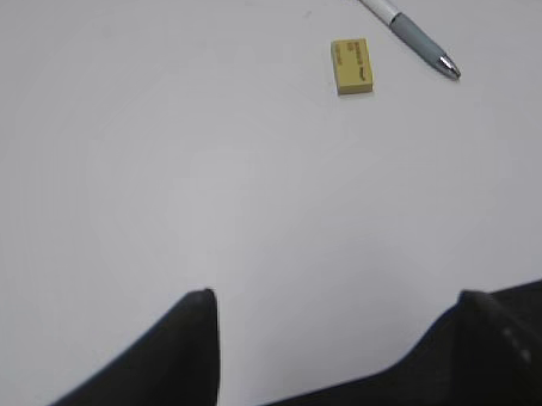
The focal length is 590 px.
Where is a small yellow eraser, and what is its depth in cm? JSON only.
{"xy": [353, 77], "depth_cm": 35.1}
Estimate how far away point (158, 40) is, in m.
0.37
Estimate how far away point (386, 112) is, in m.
0.35
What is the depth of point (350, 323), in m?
0.31
